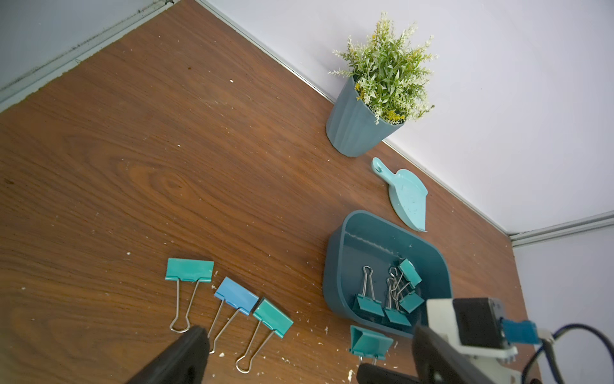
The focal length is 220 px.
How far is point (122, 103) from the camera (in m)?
0.312
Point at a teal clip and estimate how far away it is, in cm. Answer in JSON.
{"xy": [184, 269], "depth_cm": 26.5}
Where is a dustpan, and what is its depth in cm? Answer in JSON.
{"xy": [408, 192], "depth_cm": 54.8}
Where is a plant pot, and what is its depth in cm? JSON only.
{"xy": [355, 133], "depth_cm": 42.9}
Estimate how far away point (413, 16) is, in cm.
42.0
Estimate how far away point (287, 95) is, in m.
0.479
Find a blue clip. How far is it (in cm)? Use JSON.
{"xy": [231, 292], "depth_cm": 27.7}
